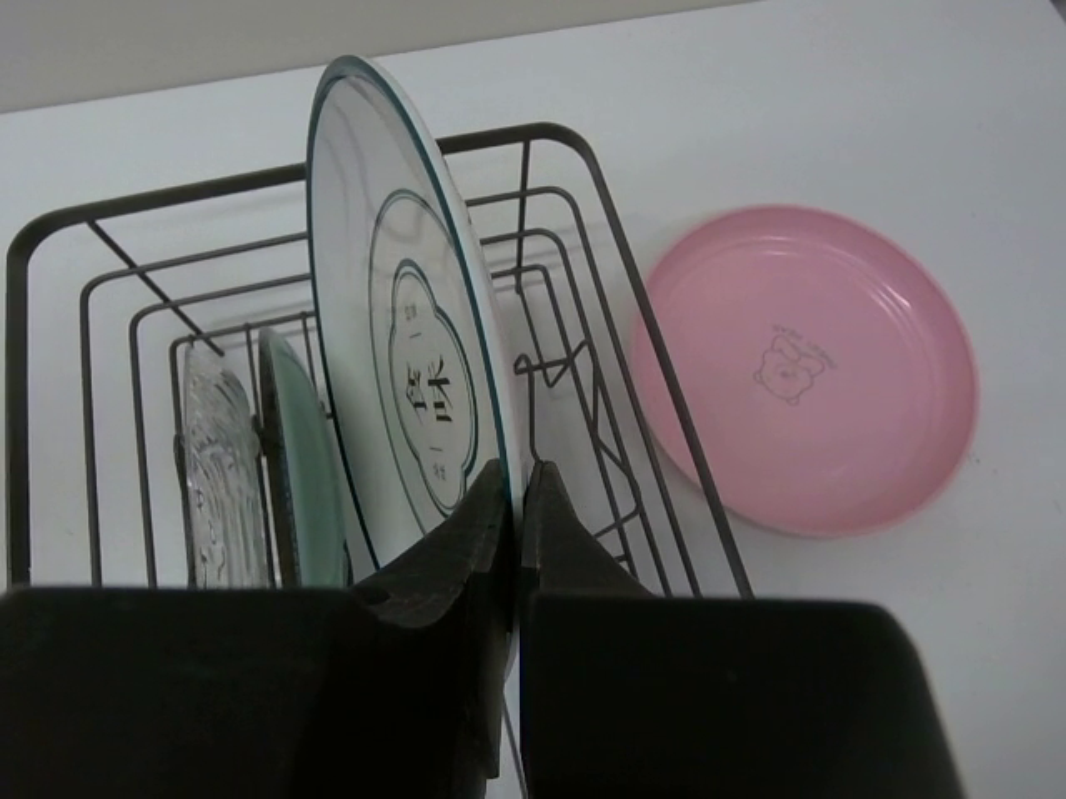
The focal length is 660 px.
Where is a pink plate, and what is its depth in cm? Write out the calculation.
Position in the image: (823, 357)
Edge pixels: (769, 206), (882, 526)
Span in pixels = sqrt((882 - 769)**2 + (526 - 206)**2) = 339 px
Real span ~ 19.7 cm
Distance = focal length * real span / span in pixels = 660 * 19.7 / 339 = 38.4 cm
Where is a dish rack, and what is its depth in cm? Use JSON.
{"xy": [575, 290], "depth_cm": 37.0}
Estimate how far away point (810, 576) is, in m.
0.348
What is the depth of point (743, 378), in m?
0.381
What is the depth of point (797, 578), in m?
0.347
